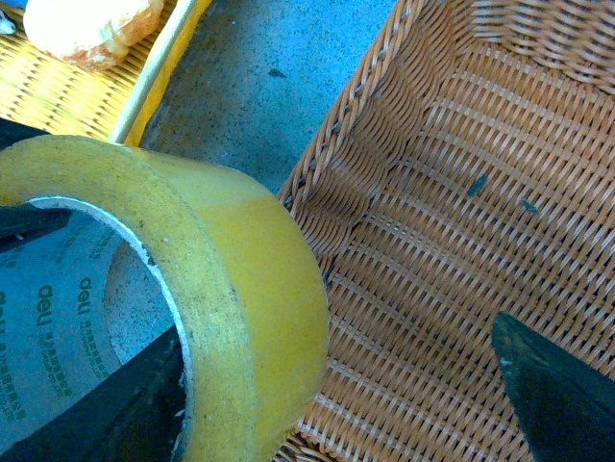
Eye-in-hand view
The point at 92,210 is at a depth of 9 centimetres.
The camera depth at the point at 104,89 is 28 centimetres.
Taking depth into account, the point at 27,297 and the point at 162,105 are 20 centimetres apart.
Of the point at 27,297 and the point at 222,397, the lower depth value goes to the point at 222,397.
The distance between the camera and the point at 204,113 comes out to 28 centimetres.
